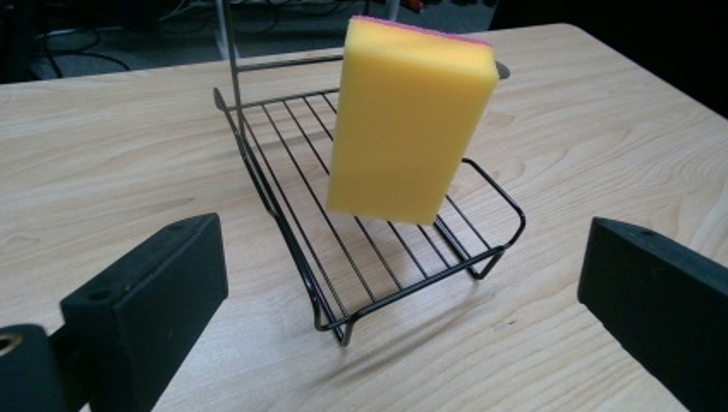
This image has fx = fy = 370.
- What's the actual width across the yellow sponge?
- approx. 67 mm
- What's the camera's distance to the table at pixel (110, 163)?
- approx. 279 mm
